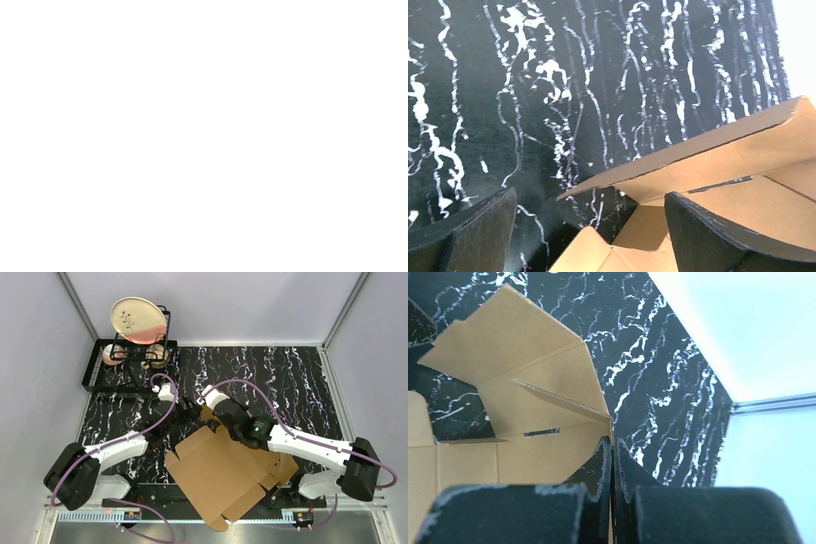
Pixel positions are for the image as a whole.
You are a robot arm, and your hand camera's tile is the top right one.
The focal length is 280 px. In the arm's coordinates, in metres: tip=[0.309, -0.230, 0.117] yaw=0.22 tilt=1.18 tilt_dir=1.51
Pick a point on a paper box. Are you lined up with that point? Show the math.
Paper box: at (767, 196)
Where the gripper would land, going straight down: (521, 208)
Offset right in the picture ≈ 0.153 m
Offset up in the picture ≈ 0.011 m
Picture right, in the arm's axes = (cos(yaw), sin(yaw)) = (cos(0.22), sin(0.22)) = (0.976, 0.218)
Picture up, in the arm's axes = (-sin(yaw), cos(yaw)) = (-0.218, 0.976)
Move = offset right * picture right + offset up * picture up = 0.153 * (0.976, 0.218) + 0.011 * (-0.218, 0.976) = (0.147, 0.044) m
New position = tip + move = (0.309, -0.230) + (0.147, 0.044) = (0.456, -0.186) m
Distance to move = sqrt(0.147^2 + 0.044^2) = 0.153 m
Lined up (within 0.02 m)? 0.153 >= 0.02, so no
